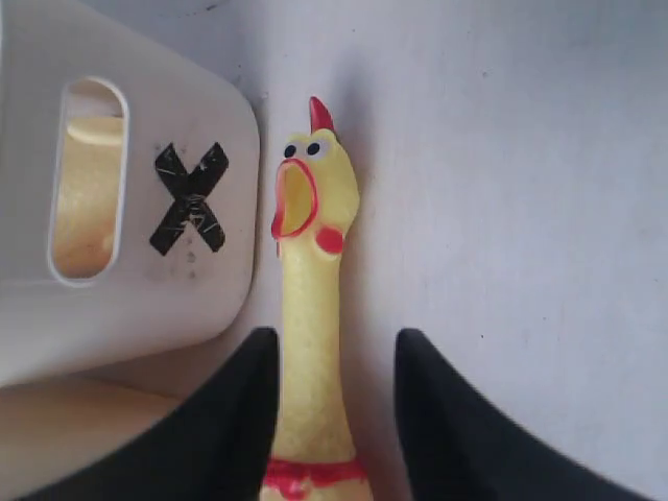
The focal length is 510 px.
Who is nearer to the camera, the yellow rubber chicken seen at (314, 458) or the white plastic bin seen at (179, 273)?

yellow rubber chicken

